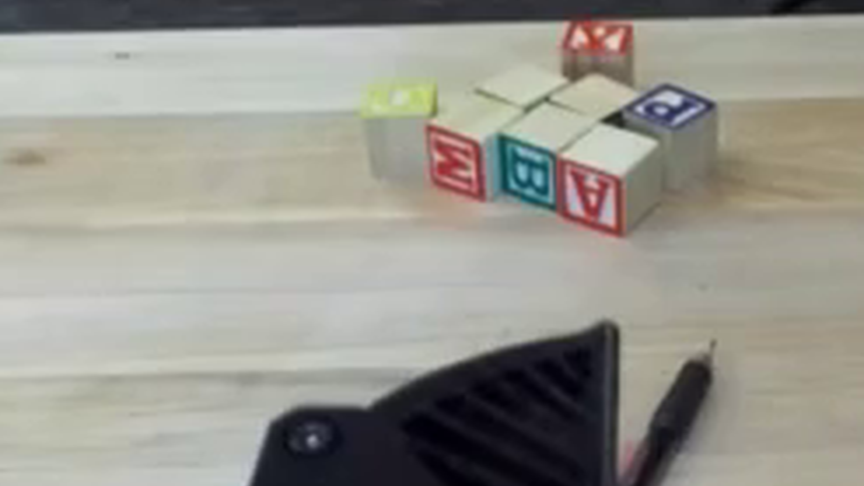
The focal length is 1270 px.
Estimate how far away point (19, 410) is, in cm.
43.0
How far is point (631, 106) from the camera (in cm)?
52.9
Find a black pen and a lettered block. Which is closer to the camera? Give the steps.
Black pen: pixel (690, 386), depth: about 42.1 cm
Lettered block: pixel (613, 159), depth: about 49.6 cm
Comparison: 42.1 < 49.6
Closer: black pen
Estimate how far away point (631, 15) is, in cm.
269.8
